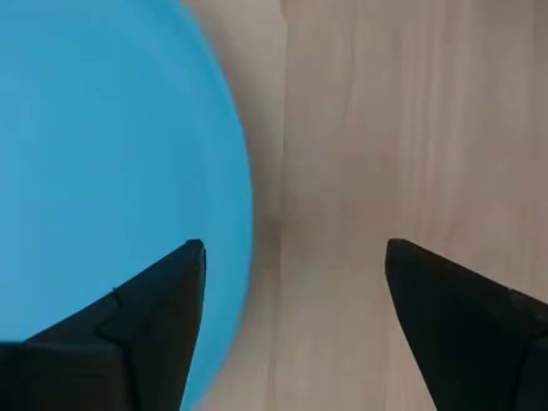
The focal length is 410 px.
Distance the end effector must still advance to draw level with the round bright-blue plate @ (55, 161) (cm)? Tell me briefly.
9.2cm in the pointing direction.
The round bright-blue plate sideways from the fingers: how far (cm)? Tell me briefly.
11.1cm to the left, roughly.
